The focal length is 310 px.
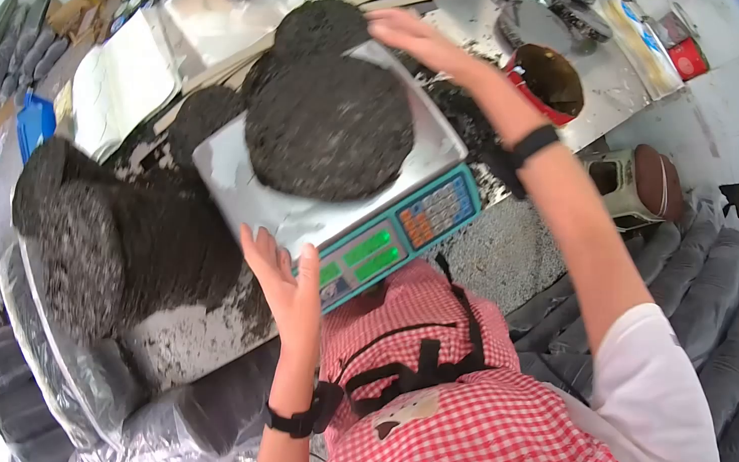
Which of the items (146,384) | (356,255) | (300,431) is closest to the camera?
(300,431)

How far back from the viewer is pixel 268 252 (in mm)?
365

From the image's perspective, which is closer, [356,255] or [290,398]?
[290,398]

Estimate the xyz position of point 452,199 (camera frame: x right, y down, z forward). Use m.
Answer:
(0.121, -0.047, 0.442)

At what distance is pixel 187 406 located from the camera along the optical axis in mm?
543

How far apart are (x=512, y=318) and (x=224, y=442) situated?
4.037 feet

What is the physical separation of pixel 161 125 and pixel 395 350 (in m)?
0.747

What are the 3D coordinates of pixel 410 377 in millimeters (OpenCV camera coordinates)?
(47, 158, 309)

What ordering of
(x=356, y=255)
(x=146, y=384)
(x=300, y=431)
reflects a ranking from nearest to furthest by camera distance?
(x=300, y=431) → (x=356, y=255) → (x=146, y=384)

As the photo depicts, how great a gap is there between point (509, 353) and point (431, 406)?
21.6 centimetres

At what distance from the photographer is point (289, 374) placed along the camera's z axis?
11.38 inches

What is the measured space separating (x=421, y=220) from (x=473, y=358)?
0.203 meters

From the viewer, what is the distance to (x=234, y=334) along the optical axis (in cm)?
61.6

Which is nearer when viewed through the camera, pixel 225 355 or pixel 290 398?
pixel 290 398

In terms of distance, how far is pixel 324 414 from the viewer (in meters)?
0.335

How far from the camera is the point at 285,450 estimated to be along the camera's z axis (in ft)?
0.885

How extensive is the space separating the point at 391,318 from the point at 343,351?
0.090 m

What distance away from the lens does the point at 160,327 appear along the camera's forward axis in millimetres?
612

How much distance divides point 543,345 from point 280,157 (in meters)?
1.053

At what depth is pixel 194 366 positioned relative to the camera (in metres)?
0.611

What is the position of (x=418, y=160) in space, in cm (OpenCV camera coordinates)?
(6.5, -9.4, 40.5)

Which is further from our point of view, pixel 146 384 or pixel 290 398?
pixel 146 384

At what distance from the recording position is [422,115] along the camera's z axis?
41.0cm
